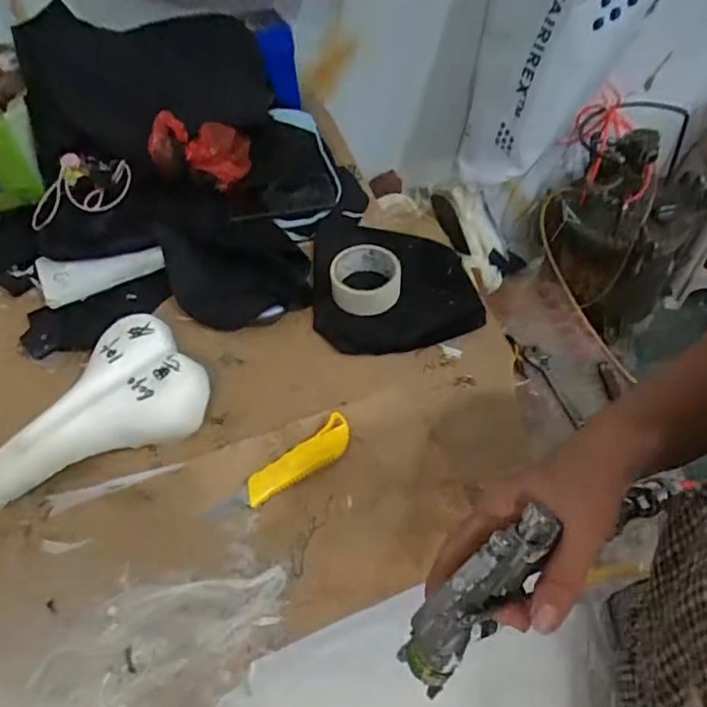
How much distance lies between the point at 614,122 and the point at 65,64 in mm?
1360

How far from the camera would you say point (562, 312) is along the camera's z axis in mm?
1709

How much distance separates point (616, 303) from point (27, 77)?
59.01 inches

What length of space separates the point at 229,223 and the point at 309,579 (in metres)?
0.491

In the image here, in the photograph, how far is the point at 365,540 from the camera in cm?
57.5

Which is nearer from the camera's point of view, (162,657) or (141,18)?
(162,657)

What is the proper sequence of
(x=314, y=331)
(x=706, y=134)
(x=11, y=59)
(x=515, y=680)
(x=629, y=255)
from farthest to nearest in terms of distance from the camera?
(x=706, y=134) → (x=629, y=255) → (x=11, y=59) → (x=314, y=331) → (x=515, y=680)

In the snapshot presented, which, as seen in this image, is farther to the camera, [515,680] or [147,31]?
[147,31]

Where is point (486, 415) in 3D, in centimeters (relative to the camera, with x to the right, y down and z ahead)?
(16.1, 7.5, 68.7)

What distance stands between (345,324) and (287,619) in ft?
1.193

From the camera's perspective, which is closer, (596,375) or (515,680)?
(515,680)

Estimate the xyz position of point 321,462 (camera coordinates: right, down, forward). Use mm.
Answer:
(-33, 115, 599)

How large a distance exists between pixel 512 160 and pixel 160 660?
1.151 meters

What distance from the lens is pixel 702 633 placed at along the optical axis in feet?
0.874

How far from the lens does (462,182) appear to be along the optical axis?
1233mm

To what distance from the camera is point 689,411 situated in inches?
13.43

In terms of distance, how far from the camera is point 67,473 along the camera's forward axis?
627mm

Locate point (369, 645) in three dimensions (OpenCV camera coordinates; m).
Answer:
(0.014, 0.269, 0.523)

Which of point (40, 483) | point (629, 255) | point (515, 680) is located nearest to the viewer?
point (515, 680)

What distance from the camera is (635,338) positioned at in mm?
1777

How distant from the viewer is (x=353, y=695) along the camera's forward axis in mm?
505

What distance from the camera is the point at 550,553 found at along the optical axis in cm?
31.5

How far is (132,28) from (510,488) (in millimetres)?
1077
